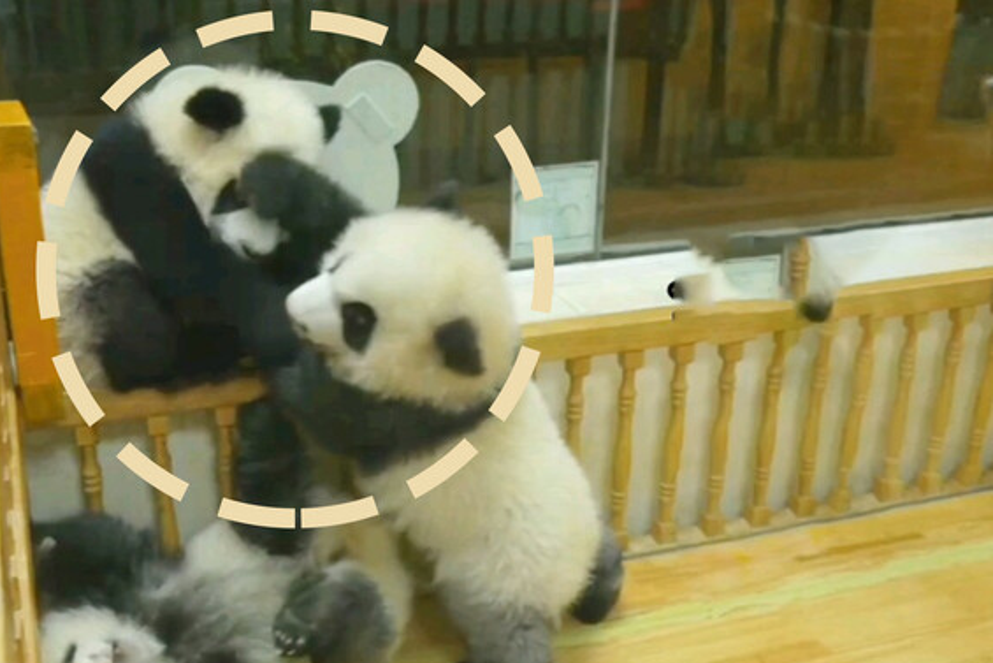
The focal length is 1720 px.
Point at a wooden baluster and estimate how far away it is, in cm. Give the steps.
Position in the image: (674, 445)
Edge pixels: (663, 542), (686, 345)
Apparent size = sqrt((686 - 663)**2 + (542 - 345)**2) = 198 px
True size ~ 29.1 cm
Distance = focal length * true size / apparent size = 1720 * 29.1 / 198 = 252.8 cm
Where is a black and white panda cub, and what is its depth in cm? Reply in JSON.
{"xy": [429, 396], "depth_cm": 205.1}
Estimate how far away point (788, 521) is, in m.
2.65
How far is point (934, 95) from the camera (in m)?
2.83
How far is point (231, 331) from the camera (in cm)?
218.6
